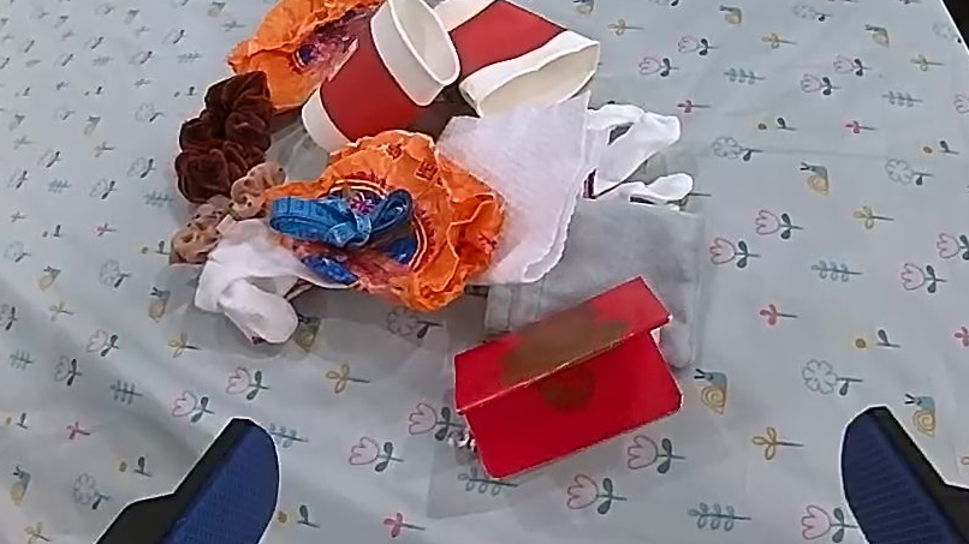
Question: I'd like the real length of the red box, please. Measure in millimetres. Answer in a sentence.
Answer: I'd put the red box at 89 mm.

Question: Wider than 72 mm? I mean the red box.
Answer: no

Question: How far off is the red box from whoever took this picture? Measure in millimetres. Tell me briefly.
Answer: 284 mm.

